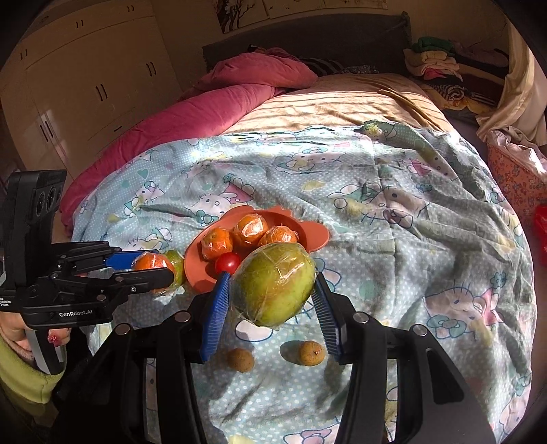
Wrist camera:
What depth does the camera see the surface at (202, 324) at?
A: 7.5 centimetres
B: 1.6 centimetres
C: 3.5 centimetres
A

Now find how far the surface at (304, 258) is from the surface at (289, 124).
A: 51.9 centimetres
B: 97.6 centimetres
C: 27.6 centimetres
A

What is the depth value of the surface at (239, 255)?
A: 8.6 centimetres
B: 17.5 centimetres
C: 24.9 centimetres
D: 12.3 centimetres
C

Camera-to-surface at (311, 166) range?
A: 74.4 centimetres
B: 34.9 centimetres
B

What depth does the camera see the surface at (228, 85) at?
A: 78.3 centimetres
B: 36.3 centimetres
C: 168.7 centimetres
A

Depth reading at the surface at (289, 124)?
A: 107.3 centimetres
B: 53.4 centimetres
B

So how far is the surface at (228, 85) from the surface at (401, 215)?
A: 91.9 centimetres
B: 50.2 centimetres
A

How far away from the viewer does the surface at (401, 215) sit?
A: 19.6 centimetres
B: 13.4 centimetres
C: 9.2 centimetres
D: 28.6 centimetres
A

